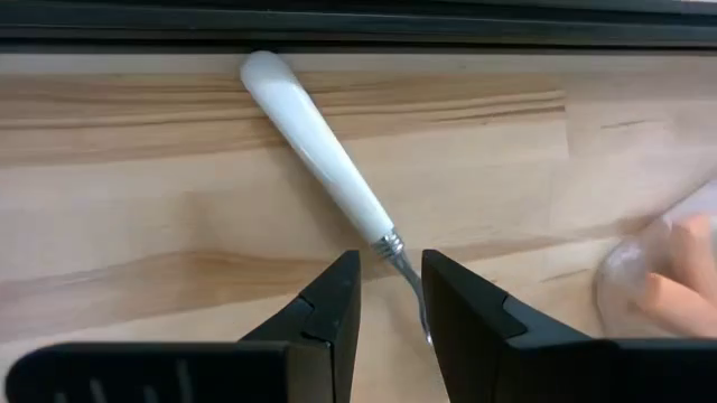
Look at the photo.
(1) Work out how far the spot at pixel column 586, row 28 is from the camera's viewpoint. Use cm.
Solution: Somewhere near 16.5cm.
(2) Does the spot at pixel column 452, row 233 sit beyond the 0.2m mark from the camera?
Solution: no
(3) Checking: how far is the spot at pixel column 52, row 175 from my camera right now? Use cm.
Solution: Looks like 11.9cm.
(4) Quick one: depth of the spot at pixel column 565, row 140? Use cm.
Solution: It's about 18.0cm away.
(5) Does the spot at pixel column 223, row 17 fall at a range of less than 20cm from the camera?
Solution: yes
